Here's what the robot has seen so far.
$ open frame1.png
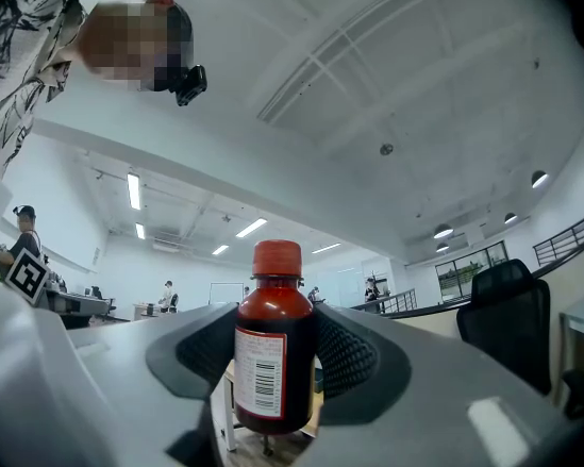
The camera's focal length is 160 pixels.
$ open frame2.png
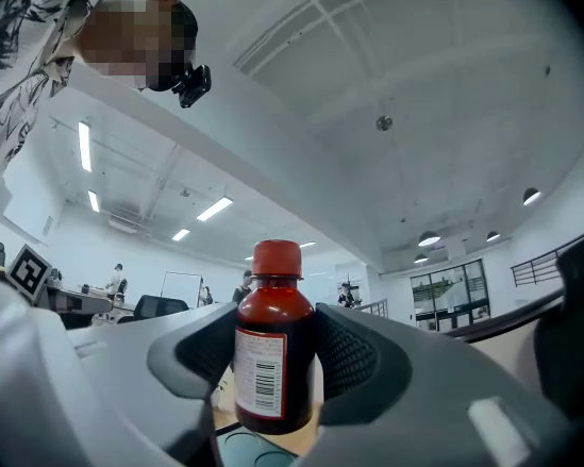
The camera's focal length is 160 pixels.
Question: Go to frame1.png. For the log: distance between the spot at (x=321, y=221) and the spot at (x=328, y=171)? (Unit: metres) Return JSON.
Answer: {"estimate_m": 1.25}

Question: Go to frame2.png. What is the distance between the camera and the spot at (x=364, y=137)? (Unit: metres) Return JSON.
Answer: {"estimate_m": 2.43}

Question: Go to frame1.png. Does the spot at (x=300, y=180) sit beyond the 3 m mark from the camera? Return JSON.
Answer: {"estimate": false}

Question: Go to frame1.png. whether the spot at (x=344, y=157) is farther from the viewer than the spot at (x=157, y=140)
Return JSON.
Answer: {"estimate": true}

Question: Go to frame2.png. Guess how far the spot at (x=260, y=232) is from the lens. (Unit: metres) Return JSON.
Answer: {"estimate_m": 5.78}

